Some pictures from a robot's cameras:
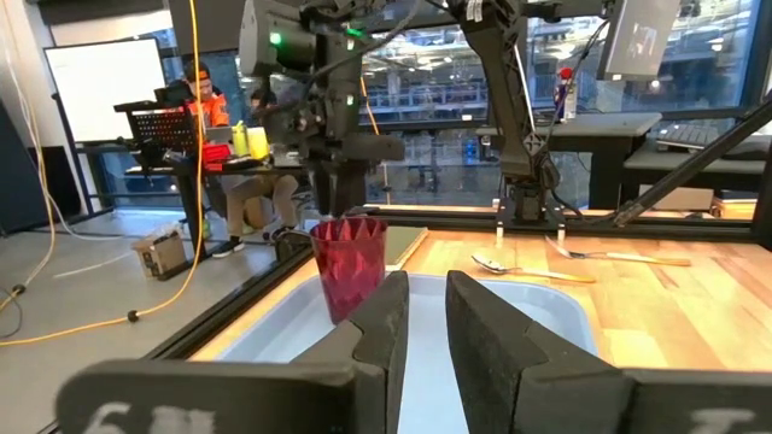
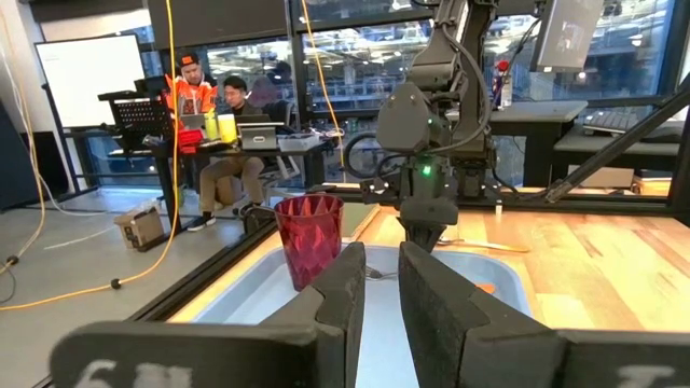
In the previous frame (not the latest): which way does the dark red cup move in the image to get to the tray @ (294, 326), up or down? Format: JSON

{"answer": "down"}

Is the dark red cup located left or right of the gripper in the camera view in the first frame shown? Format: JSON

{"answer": "left"}

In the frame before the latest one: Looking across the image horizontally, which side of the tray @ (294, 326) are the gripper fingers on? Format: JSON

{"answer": "right"}

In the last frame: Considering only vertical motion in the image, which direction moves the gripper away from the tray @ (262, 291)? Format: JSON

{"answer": "up"}

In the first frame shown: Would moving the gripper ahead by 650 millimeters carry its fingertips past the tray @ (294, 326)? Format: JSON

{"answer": true}

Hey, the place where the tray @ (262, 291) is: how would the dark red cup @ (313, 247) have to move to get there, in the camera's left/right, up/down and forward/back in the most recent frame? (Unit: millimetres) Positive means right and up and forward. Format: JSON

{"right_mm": -69, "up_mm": -61, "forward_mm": 20}

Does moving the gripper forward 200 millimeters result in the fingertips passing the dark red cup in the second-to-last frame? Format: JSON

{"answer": false}

